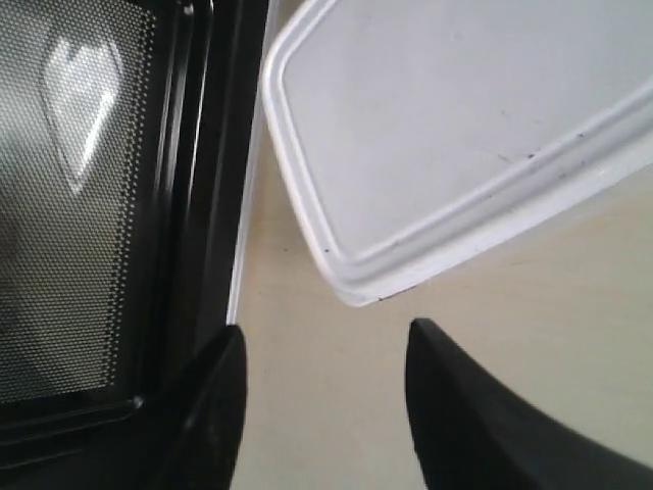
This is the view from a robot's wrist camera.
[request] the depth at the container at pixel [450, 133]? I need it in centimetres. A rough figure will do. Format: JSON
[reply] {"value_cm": 18}
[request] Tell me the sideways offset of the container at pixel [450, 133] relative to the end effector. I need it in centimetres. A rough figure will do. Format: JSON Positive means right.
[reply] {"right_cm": 4}
